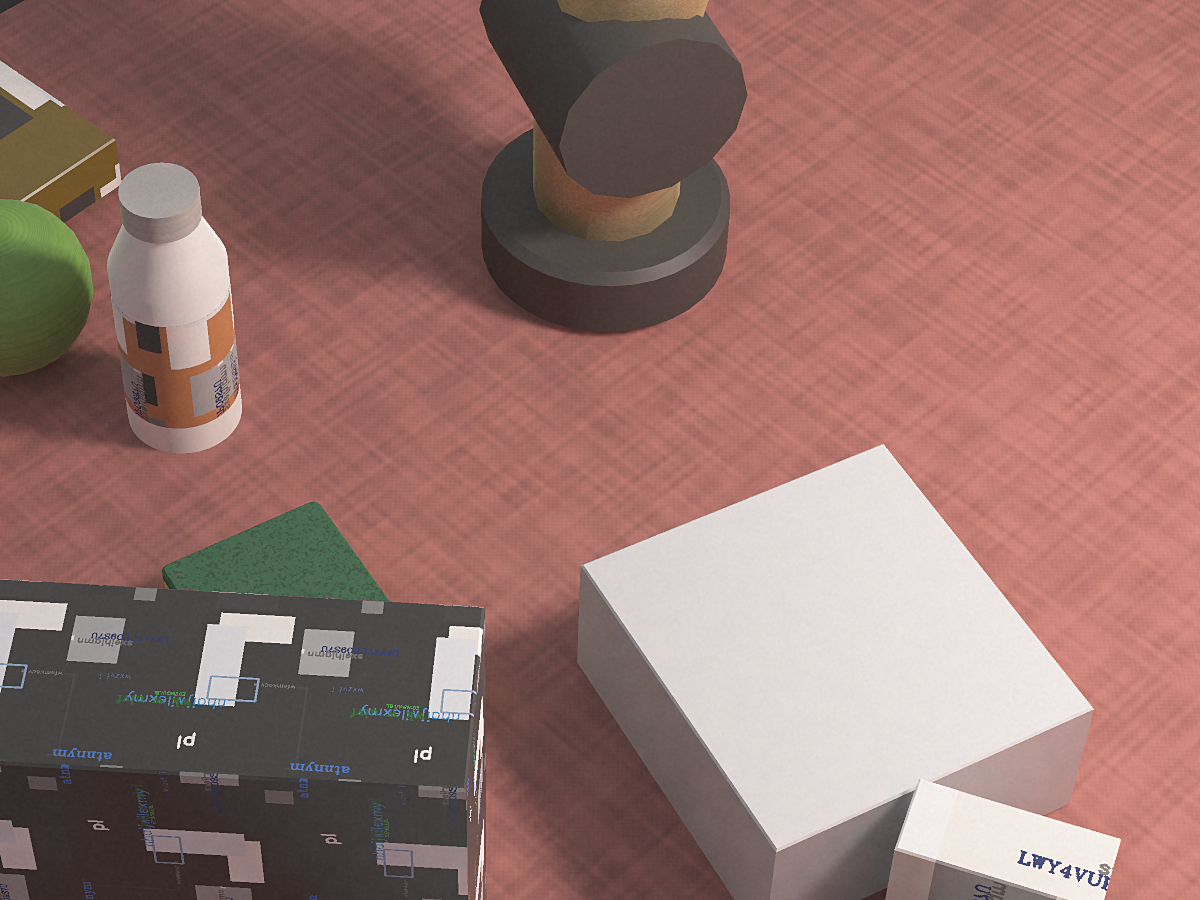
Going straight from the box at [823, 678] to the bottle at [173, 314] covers 285 mm.
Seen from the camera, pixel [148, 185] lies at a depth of 1092 mm.
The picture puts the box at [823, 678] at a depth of 1028 mm.
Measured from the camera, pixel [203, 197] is 1265 mm away.
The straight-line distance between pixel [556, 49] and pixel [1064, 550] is 278 mm.
